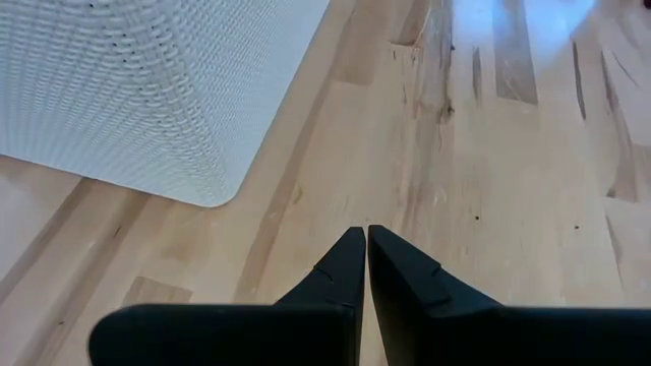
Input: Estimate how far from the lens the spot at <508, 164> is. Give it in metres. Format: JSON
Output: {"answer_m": 0.299}
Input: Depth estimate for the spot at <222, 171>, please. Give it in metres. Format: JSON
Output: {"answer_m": 0.240}
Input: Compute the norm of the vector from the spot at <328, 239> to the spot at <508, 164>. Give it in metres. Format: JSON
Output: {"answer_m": 0.181}
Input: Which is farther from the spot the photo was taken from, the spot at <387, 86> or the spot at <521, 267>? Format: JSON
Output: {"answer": "spot at <387, 86>"}
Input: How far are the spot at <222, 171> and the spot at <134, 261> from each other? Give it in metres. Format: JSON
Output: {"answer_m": 0.097}
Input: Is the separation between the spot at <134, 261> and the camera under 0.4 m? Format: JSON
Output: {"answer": true}
